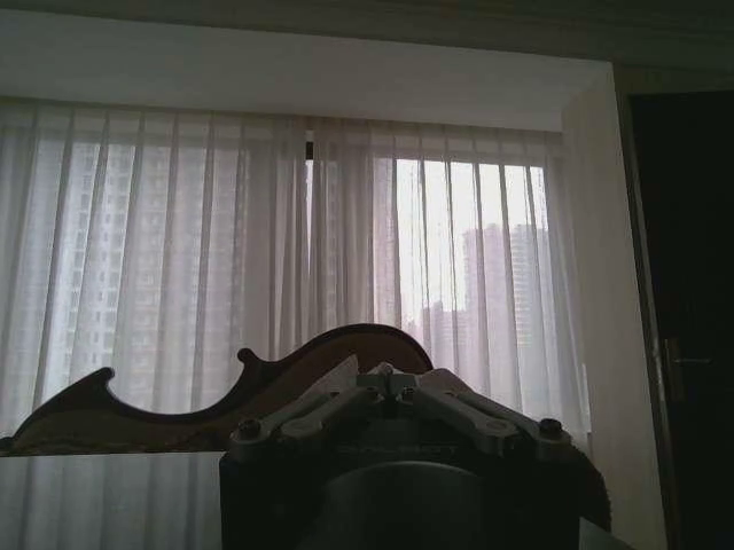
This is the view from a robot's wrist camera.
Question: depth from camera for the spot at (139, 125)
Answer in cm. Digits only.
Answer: 252.1

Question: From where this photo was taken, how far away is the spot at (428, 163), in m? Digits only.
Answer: 2.751

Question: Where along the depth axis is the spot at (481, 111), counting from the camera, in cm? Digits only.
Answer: 242.2

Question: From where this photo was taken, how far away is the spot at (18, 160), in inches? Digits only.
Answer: 94.9

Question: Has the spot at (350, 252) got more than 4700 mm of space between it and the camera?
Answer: no

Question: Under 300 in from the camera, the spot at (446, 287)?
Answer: yes

